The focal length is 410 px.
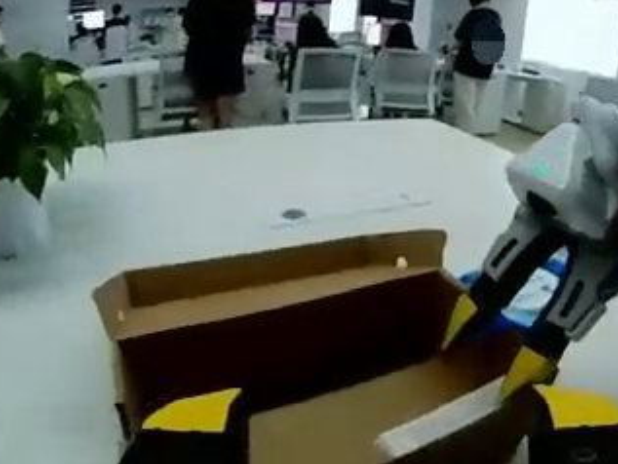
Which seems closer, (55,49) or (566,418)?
(566,418)

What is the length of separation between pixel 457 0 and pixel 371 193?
22.291 ft

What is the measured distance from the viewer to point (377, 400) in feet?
1.103

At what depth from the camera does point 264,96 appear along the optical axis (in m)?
3.123

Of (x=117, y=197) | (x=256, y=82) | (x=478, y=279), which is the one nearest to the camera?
(x=478, y=279)

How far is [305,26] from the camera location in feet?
9.094

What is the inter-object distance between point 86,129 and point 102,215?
0.504 feet

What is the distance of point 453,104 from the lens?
3764 mm

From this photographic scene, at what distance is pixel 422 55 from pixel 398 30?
1.500 feet

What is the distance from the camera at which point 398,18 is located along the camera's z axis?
143.13 inches

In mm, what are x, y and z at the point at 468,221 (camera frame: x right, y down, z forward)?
(264, -17, 648)

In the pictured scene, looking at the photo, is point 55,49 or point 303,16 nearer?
point 303,16

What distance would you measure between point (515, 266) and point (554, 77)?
18.193 feet

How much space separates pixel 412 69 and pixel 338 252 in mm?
3186

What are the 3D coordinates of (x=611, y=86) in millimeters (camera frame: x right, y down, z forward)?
(3371, -1670, 3556)

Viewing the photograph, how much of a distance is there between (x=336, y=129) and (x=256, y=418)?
3.158ft

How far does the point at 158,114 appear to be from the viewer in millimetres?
3017

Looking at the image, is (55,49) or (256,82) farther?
(55,49)

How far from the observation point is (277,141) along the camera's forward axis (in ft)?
3.435

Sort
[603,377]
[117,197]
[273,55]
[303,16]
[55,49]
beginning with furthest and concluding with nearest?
[55,49] > [273,55] > [303,16] > [117,197] > [603,377]

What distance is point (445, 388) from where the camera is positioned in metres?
0.340

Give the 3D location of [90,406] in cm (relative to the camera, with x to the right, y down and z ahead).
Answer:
(-21.0, 15.9, 32.1)

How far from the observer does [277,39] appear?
331.4 centimetres
